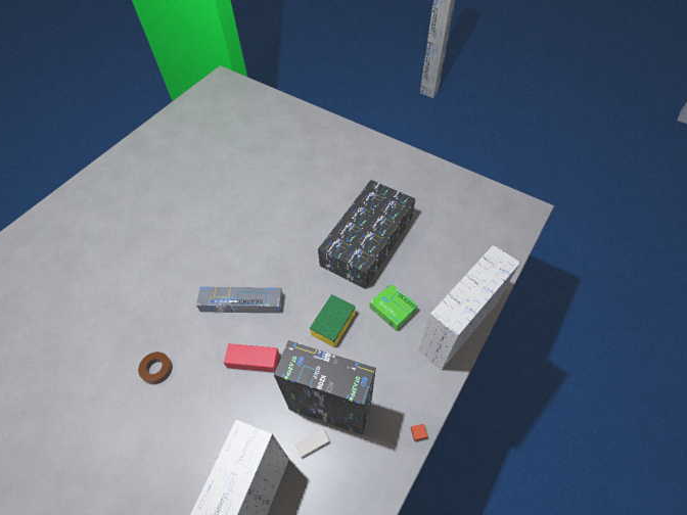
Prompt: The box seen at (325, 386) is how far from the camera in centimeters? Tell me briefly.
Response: The box seen at (325, 386) sits 69.0 centimeters from the camera.

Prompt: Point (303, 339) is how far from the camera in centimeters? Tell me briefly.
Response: Point (303, 339) sits 95.9 centimeters from the camera.

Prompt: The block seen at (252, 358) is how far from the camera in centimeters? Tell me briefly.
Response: The block seen at (252, 358) sits 90.4 centimeters from the camera.

